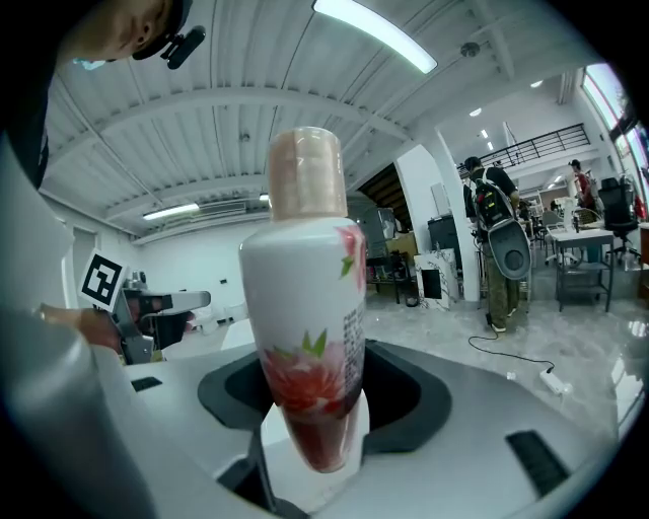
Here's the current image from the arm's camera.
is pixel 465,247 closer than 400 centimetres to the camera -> yes
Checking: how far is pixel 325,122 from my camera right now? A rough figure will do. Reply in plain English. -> The camera depth at pixel 325,122 is 168 centimetres.
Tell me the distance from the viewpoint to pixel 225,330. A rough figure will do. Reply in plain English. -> From the lens, pixel 225,330 is about 282 centimetres away.
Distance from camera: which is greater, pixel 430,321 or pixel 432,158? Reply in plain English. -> Between pixel 430,321 and pixel 432,158, the one lying at greater depth is pixel 432,158.
